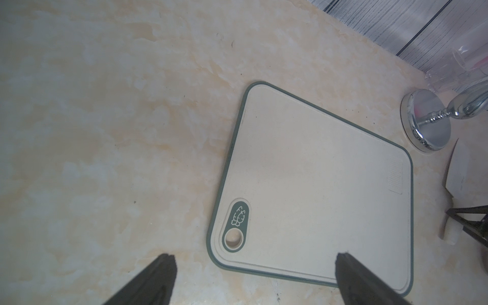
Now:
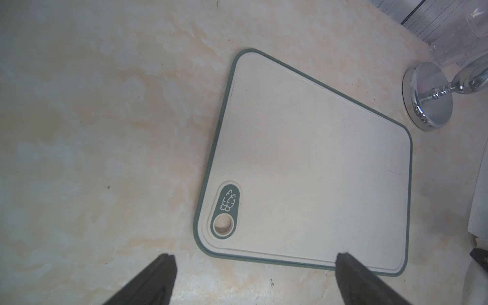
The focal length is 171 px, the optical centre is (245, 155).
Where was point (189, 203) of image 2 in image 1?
[203, 218]
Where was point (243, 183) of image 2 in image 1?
[252, 200]
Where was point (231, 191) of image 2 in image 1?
[241, 207]
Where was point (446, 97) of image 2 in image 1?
[444, 121]
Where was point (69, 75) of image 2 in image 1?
[109, 106]
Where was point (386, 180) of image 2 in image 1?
[388, 199]
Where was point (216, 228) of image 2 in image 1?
[227, 242]
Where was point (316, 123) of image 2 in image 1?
[318, 145]
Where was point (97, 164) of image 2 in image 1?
[126, 181]
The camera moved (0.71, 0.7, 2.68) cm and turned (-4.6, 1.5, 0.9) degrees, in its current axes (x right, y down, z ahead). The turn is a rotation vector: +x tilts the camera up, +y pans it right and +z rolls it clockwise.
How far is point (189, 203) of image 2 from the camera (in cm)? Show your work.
Match in image 1: (203, 218)
Lens distortion: small
Corrected for the turn = (203, 218) rotated by (4.6, -1.5, -0.9) degrees = (200, 204)
Shift in x = 200 - 189 = 11 px
Pixels from centre = 200 - 245 = -45 px
Depth = (focal length · move right - pixels from centre · move ahead) / shift = (171 · 0.71 - (-45) · 2.68) / 11 = (121.41 - (-120.6)) / 11 = 242.01 / 11 = 22.0 cm
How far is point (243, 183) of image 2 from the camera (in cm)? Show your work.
Match in image 1: (252, 200)
Lens distortion: small
Corrected for the turn = (252, 200) rotated by (4.6, -1.5, -0.9) degrees = (248, 185)
Shift in x = 248 - 243 = 5 px, too small to triangulate
Depth ≈ 23.6 cm
